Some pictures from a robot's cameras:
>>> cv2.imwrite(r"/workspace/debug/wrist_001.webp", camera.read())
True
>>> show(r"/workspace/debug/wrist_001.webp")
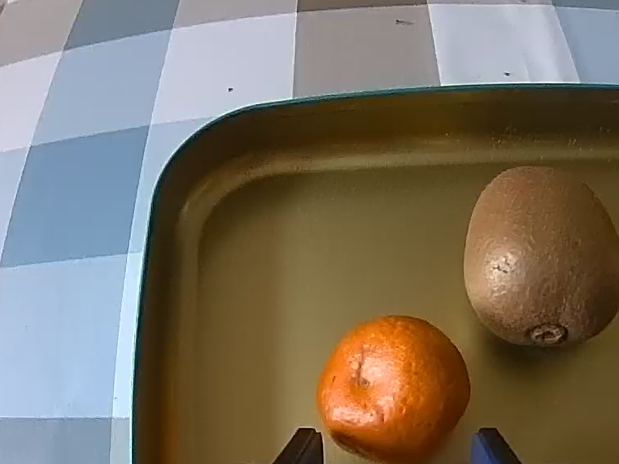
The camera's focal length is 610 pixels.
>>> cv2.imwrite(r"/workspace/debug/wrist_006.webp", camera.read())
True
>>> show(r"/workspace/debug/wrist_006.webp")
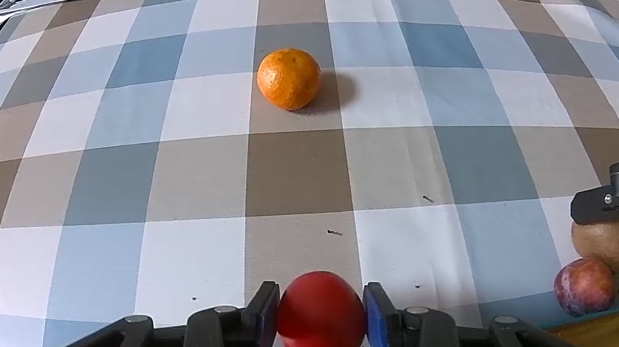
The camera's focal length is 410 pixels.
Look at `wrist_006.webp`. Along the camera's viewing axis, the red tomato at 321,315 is 136 millimeters out.
